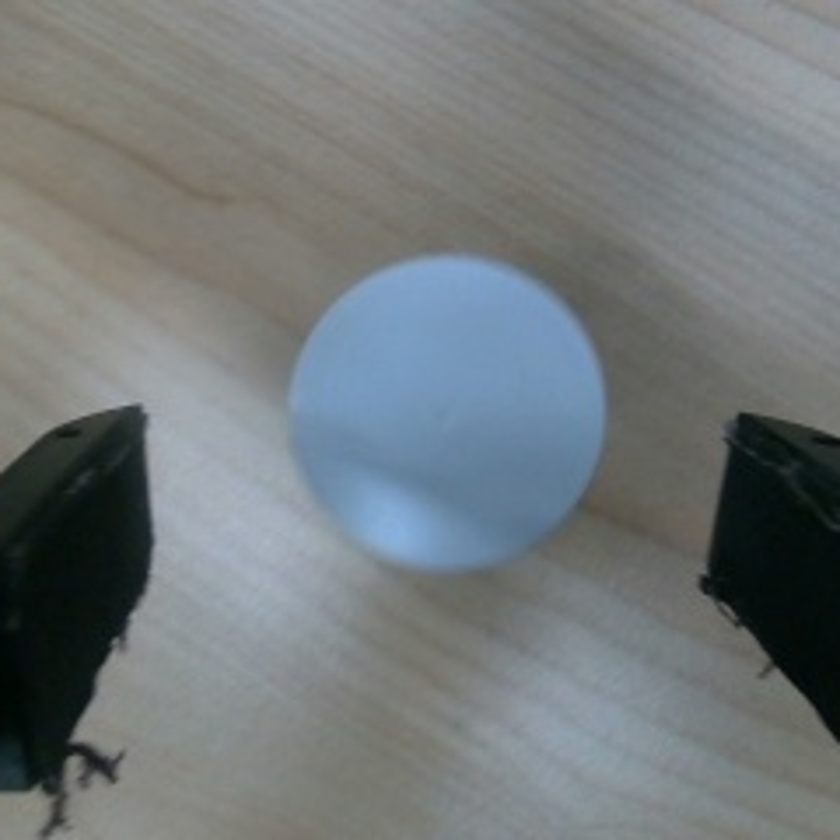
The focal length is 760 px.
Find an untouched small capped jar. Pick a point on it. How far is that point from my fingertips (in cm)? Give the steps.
Where the fingertips would meet: at (415, 463), depth: about 11.2 cm
Untouched small capped jar: at (446, 411), depth: about 9.6 cm
Ahead = object depth - fingertip depth = 9.6 - 11.2 = -1.6 cm
Right of the fingertips: about 0.3 cm
Down from the fingertips: about -0.8 cm
Total distance = sqrt(ahead^2 + right^2 + down^2) = sqrt((-1.6)^2 + 0.3^2 + (-0.8)^2) = 1.8 cm
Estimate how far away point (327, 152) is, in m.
0.15
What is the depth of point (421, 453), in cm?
9.7
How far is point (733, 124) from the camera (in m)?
0.14
